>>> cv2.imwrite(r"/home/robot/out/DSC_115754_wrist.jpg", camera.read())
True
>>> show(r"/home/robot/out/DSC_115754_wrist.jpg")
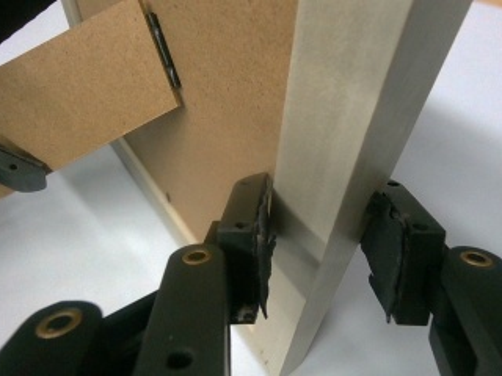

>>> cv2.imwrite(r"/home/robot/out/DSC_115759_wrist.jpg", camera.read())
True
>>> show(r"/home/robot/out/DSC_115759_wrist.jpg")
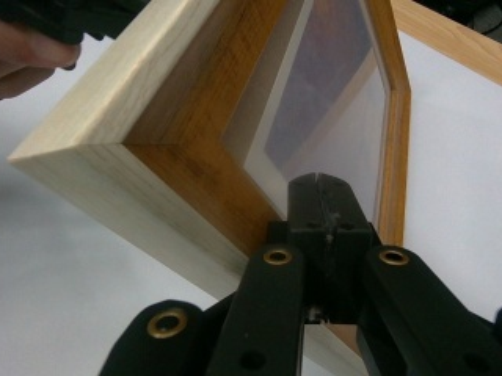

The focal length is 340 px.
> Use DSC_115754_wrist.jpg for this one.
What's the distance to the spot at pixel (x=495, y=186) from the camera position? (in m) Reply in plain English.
About 0.184 metres.
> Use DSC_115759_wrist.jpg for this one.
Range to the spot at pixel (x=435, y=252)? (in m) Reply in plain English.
Roughly 0.223 metres.
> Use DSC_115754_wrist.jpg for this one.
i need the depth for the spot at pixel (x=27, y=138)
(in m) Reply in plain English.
Roughly 0.186 metres.
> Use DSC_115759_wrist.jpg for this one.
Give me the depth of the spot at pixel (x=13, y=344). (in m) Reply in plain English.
The spot at pixel (x=13, y=344) sits about 0.224 metres away.
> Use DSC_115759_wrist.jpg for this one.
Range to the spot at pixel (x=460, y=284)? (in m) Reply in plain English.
About 0.209 metres.
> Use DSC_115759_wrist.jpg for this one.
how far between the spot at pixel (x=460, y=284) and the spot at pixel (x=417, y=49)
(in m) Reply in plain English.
Looks like 0.263 metres.
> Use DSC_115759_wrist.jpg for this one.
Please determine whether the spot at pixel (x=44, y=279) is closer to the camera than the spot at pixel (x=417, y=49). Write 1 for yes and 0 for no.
1
